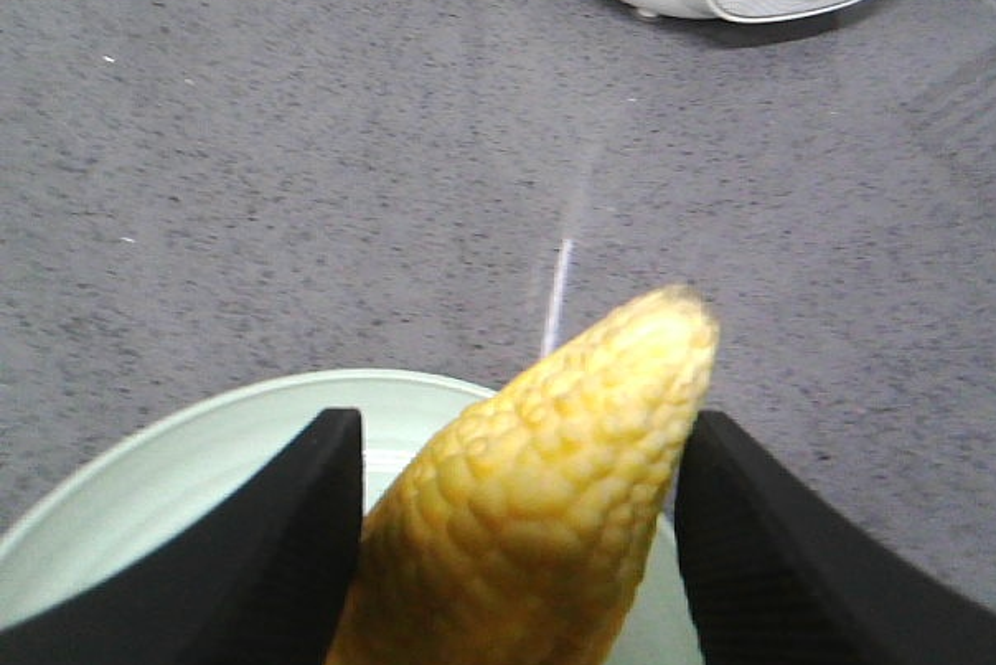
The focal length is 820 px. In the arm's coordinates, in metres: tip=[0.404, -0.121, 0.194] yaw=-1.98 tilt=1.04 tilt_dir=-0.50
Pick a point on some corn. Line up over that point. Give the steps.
Corn: pixel (503, 551)
Spot straight below the gripper: (529, 472)
Offset right in the picture ≈ -0.004 m
Offset up in the picture ≈ -0.015 m
Picture right, in the arm's axes = (cos(yaw), sin(yaw)) = (cos(-1.98), sin(-1.98)) = (-0.398, -0.917)
Picture up, in the arm's axes = (-sin(yaw), cos(yaw)) = (0.917, -0.398)
Move = offset right × picture right + offset up × picture up = -0.004 × (-0.398, -0.917) + (-0.015) × (0.917, -0.398) = (-0.012, 0.010) m
Goal = tip + move = (0.404, -0.121) + (-0.012, 0.010) = (0.392, -0.111) m
Length of the move = √((-0.012)² + 0.010²) = 0.016 m
Lined up before the move (within 0.02 m)? 0.016 < 0.02, so yes
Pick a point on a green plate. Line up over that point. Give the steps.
Green plate: pixel (167, 474)
Spot straight below the gripper: (529, 472)
Offset right in the picture ≈ -0.080 m
Offset up in the picture ≈ 0.044 m
Picture right, in the arm's axes = (cos(yaw), sin(yaw)) = (cos(-1.98), sin(-1.98)) = (-0.398, -0.917)
Picture up, in the arm's axes = (-sin(yaw), cos(yaw)) = (0.917, -0.398)
Move = offset right × picture right + offset up × picture up = -0.080 × (-0.398, -0.917) + 0.044 × (0.917, -0.398) = (0.072, 0.056) m
Goal = tip + move = (0.404, -0.121) + (0.072, 0.056) = (0.476, -0.065) m
Length of the move = √(0.072² + 0.056²) = 0.091 m
Lined up before the move (within 0.02 m)? 0.091 ≥ 0.02, so no
